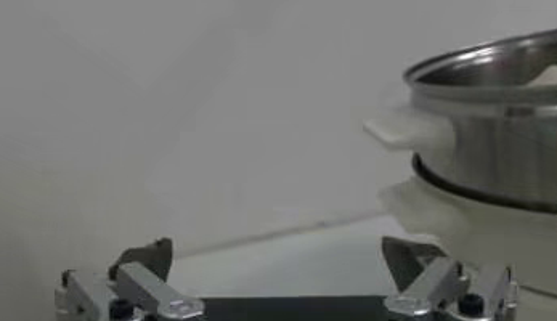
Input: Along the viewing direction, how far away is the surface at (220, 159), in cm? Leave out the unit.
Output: 70.5
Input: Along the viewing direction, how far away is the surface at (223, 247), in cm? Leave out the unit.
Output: 71.6
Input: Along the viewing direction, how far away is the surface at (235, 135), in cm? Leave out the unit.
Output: 69.8
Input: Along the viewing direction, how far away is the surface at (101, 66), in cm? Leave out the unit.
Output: 66.0
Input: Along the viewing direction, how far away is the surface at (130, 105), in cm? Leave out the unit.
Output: 67.6
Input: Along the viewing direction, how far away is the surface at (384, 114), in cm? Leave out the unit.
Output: 39.8
